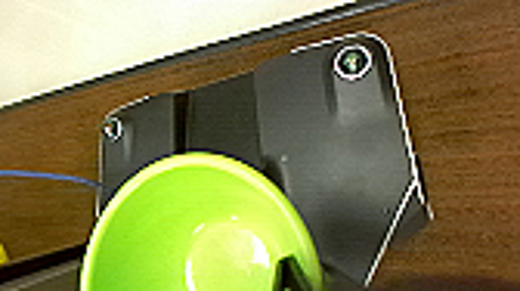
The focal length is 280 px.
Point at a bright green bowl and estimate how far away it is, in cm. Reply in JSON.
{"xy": [199, 227], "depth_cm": 18.2}
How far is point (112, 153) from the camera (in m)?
0.659
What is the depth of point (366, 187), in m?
0.412
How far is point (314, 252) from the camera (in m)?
0.142
